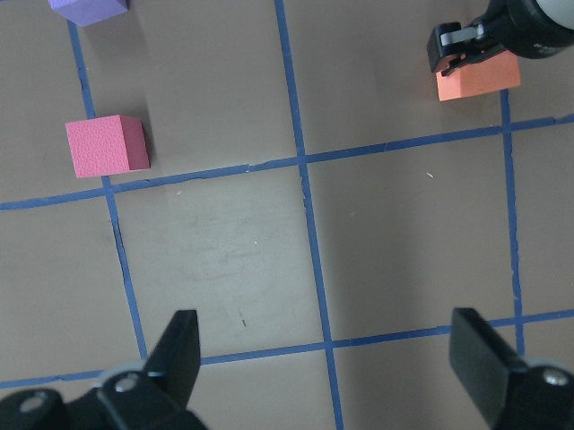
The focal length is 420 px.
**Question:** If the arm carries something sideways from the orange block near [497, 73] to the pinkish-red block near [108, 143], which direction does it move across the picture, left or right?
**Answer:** left

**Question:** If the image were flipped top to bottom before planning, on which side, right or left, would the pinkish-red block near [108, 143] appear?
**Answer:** left

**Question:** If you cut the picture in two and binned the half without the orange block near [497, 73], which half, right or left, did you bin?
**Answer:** left

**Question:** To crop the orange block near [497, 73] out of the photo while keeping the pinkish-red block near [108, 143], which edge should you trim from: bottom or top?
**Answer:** top

